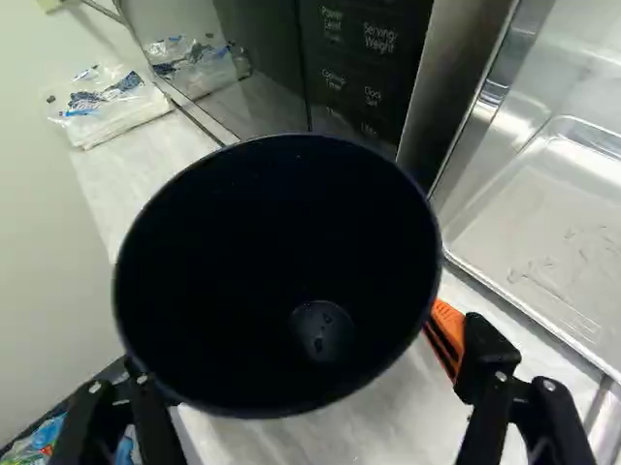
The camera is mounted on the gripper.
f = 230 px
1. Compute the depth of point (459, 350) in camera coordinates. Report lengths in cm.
12 cm
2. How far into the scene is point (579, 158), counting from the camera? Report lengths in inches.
12 in
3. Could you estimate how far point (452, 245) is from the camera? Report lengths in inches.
9 in
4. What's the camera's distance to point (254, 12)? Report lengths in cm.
12 cm
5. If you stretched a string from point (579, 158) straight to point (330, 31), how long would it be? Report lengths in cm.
41 cm
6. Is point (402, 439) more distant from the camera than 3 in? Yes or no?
Yes
